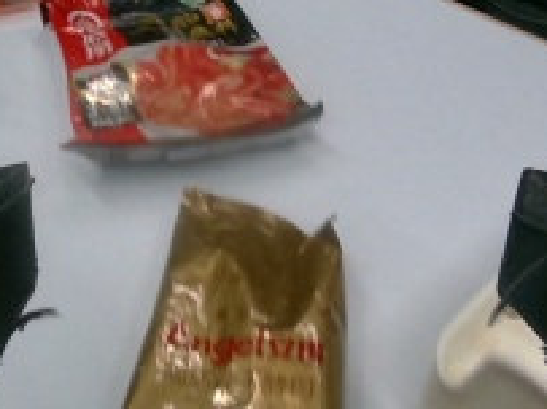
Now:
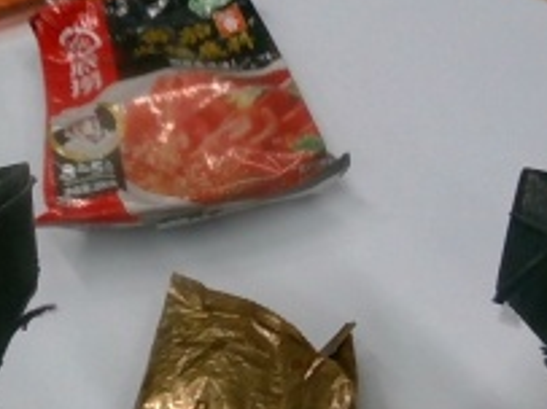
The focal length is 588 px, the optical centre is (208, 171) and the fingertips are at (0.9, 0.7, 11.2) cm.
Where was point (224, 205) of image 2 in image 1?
[219, 144]
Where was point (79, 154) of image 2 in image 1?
[100, 97]
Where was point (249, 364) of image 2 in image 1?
[254, 245]
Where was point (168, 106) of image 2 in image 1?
[172, 65]
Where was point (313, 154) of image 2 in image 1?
[294, 102]
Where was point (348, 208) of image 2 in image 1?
[319, 152]
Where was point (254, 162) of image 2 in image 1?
[247, 107]
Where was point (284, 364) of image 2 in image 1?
[281, 245]
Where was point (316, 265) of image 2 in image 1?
[296, 190]
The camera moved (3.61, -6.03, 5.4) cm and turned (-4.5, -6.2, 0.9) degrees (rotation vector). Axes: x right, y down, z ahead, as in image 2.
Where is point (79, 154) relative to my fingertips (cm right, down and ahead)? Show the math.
Same point in image 1: (100, 97)
Lens distortion: small
Corrected for the turn = (100, 97) rotated by (4.5, 6.2, -0.9) degrees = (162, 52)
Shift in y = 52 - 154 = -102 px
Pixels from centre = 52 - 171 = -119 px
Depth = (focal length * move down - pixels from centre * move ahead) / shift = (588 * (-6.03) - (-119) * 5.4) / (-102) = (-3545.64 - (-642.6)) / (-102) = -2903.04 / (-102) = 28.5 cm
Right of the camera = (x - centre x) * depth / focal length = (79 - 208) * 28.5 / 588 = -6.3 cm
Down from the camera = (y - centre y) * depth / focal length = (154 - 171) * 28.5 / 588 = -0.8 cm
Offset = (right, down, depth) - fingertips = (-6.3, -0.8, 28.5) - (0.9, 0.7, 11.2) = (-7.2, -1.5, 17.3) cm
Between the fingers? no
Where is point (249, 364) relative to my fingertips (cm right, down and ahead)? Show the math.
Same point in image 1: (254, 245)
Lens distortion: small
Corrected for the turn = (254, 245) rotated by (4.5, 6.2, -0.9) degrees = (319, 198)
Shift in y = 198 - 364 = -166 px
Pixels from centre = 198 - 171 = 27 px
Depth = (focal length * move down - pixels from centre * move ahead) / shift = (588 * (-6.03) - 27 * 5.4) / (-166) = (-3545.64 - 145.8) / (-166) = -3691.44 / (-166) = 22.2 cm
Right of the camera = (x - centre x) * depth / focal length = (249 - 208) * 22.2 / 588 = 1.5 cm
Down from the camera = (y - centre y) * depth / focal length = (364 - 171) * 22.2 / 588 = 7.3 cm
Offset = (right, down, depth) - fingertips = (1.5, 7.3, 22.2) - (0.9, 0.7, 11.2) = (0.6, 6.6, 11.0) cm
Between the fingers? no
